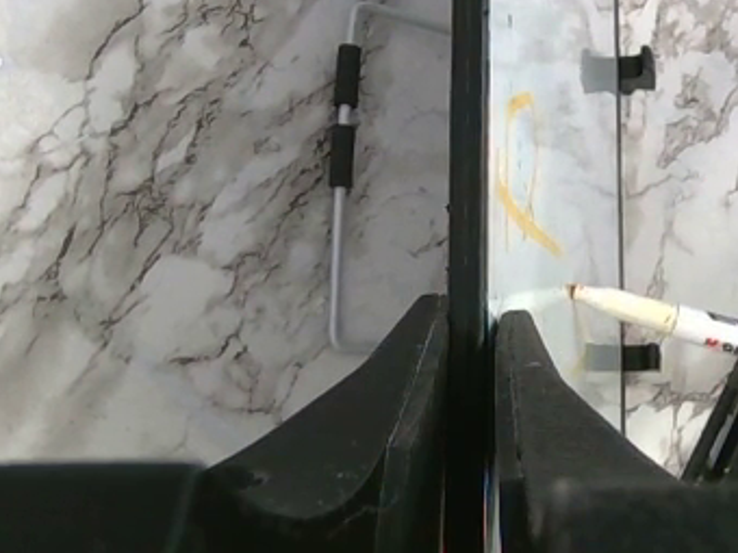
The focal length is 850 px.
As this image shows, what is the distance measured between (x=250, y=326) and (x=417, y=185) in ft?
0.324

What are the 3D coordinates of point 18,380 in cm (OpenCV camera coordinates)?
(-11.6, 3.4, 30.8)

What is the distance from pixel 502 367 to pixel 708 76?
434 millimetres

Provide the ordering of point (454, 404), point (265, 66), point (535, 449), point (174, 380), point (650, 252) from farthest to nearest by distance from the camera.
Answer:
point (650, 252) → point (265, 66) → point (174, 380) → point (454, 404) → point (535, 449)

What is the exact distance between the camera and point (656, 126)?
0.459 metres

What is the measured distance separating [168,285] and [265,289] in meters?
0.038

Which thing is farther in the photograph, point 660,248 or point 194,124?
point 660,248

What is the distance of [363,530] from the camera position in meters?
0.069

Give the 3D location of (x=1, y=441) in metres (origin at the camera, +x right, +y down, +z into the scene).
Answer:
(-0.119, 0.054, 0.305)

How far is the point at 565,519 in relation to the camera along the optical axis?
0.129 ft

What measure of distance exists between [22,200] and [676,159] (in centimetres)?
33.2

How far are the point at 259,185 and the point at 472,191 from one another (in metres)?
0.222

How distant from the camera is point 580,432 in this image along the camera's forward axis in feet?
0.289

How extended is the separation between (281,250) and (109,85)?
0.291 feet

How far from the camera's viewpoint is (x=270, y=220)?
353 mm

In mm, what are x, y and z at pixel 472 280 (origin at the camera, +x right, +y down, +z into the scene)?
(17, 1, 136)

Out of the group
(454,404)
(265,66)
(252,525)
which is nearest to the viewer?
(252,525)

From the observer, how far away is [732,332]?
0.749 ft

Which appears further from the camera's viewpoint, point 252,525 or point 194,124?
point 194,124

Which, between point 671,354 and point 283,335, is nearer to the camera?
point 283,335

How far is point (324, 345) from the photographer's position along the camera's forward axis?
0.359 metres

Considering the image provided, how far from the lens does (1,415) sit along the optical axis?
0.305 meters

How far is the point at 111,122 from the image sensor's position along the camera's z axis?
1.074 ft
